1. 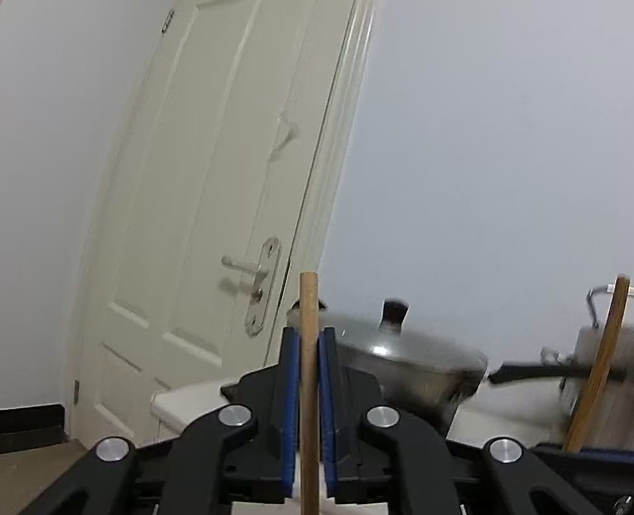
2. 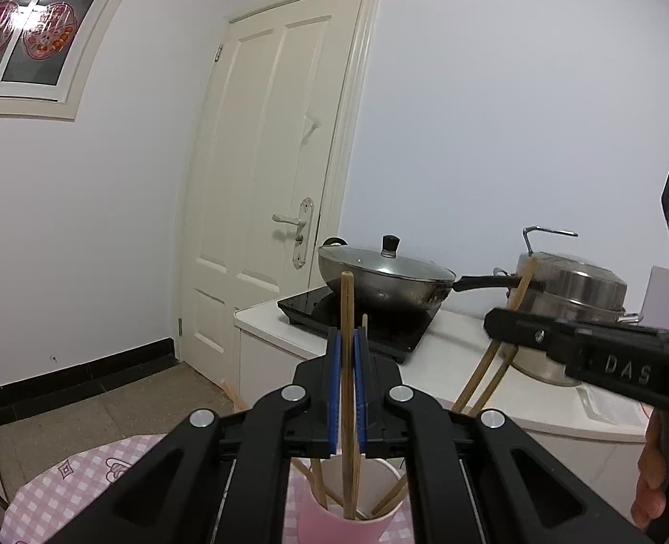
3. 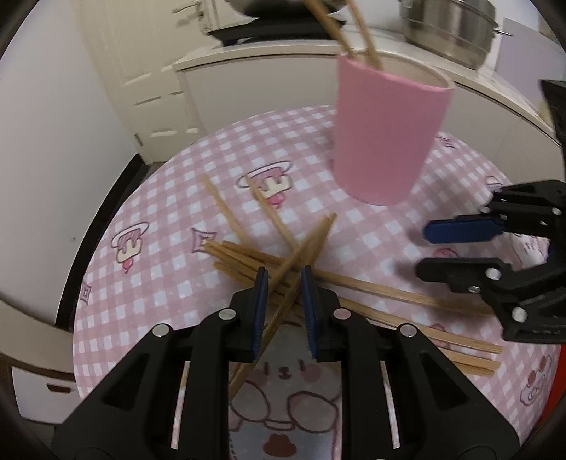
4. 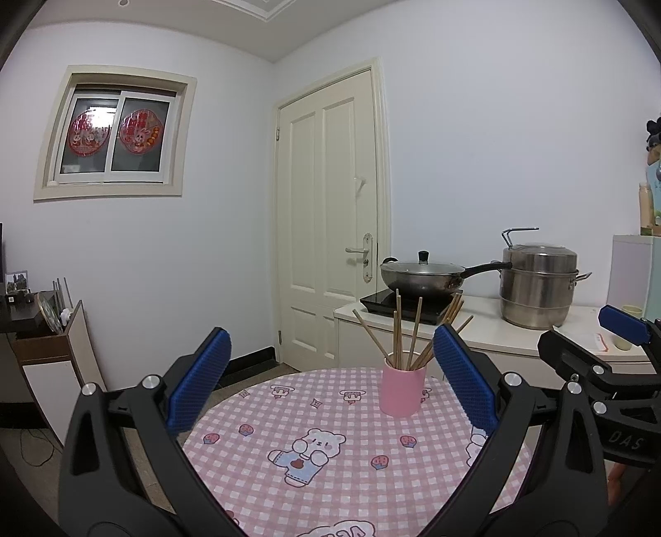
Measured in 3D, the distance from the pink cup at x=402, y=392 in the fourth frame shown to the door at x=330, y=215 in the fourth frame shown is 119.4 cm.
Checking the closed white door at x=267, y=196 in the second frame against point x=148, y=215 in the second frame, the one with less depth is the closed white door at x=267, y=196 in the second frame.
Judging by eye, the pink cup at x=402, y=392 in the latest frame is 38.7 cm from the camera.
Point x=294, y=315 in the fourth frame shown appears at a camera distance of 175.5 cm.
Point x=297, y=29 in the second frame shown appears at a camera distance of 97.2 cm.
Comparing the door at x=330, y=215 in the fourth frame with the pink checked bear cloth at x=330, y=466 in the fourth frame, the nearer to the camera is the pink checked bear cloth.
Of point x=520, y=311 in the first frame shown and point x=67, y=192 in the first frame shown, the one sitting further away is point x=67, y=192 in the first frame shown.
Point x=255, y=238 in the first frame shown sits 101.6 cm from the camera.
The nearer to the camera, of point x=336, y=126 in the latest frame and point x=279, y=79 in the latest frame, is point x=336, y=126 in the latest frame.
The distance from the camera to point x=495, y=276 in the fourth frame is 92.2 cm.
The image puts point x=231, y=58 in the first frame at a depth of 114.2 cm.
